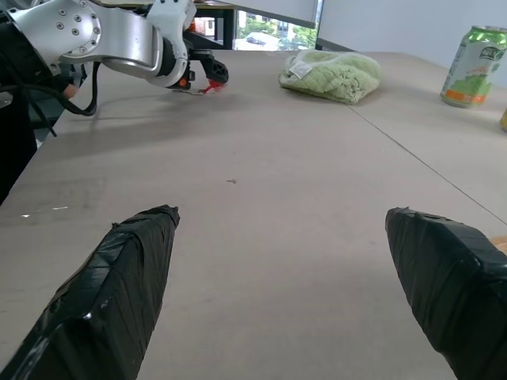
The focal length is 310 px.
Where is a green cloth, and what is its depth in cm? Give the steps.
Pixel: (338, 77)
Edges: (286, 63), (378, 84)
Apparent span = sqrt((378 - 286)^2 + (84 - 63)^2) = 94 px
Real span: about 14.7 cm
Distance = focal length * real span / apparent span = 310 * 14.7 / 94 = 48.5 cm
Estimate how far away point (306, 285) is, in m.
0.190
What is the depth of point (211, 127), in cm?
36.8
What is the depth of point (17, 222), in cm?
22.4
